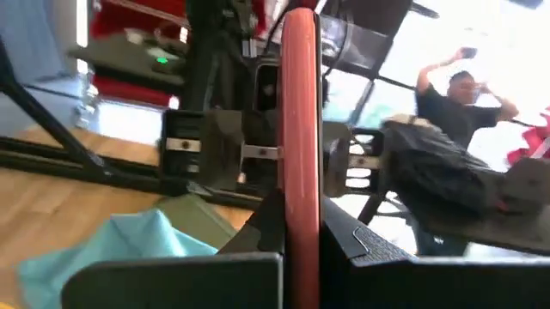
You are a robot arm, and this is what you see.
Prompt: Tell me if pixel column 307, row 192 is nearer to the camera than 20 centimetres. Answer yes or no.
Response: Yes

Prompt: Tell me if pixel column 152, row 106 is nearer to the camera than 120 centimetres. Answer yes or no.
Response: No

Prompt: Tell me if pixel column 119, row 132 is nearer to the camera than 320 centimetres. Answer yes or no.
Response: Yes

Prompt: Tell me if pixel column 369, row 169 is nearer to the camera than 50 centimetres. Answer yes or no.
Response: Yes

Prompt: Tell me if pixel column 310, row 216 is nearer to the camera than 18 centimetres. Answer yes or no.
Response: Yes

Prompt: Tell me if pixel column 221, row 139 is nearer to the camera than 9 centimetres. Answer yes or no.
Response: No

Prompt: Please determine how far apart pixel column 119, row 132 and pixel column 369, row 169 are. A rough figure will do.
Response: 216 centimetres

